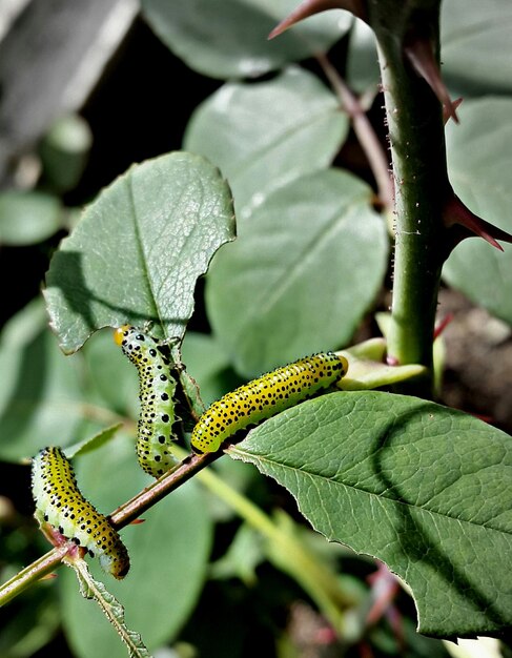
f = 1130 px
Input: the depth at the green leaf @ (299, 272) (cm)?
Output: 18.4
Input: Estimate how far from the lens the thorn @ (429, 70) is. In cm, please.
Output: 10.9
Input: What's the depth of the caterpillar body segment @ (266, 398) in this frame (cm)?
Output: 13.4
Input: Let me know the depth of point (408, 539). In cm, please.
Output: 12.6
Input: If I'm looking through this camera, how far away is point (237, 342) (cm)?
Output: 18.5
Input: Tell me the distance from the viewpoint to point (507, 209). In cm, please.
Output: 17.7
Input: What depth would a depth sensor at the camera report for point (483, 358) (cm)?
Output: 26.2
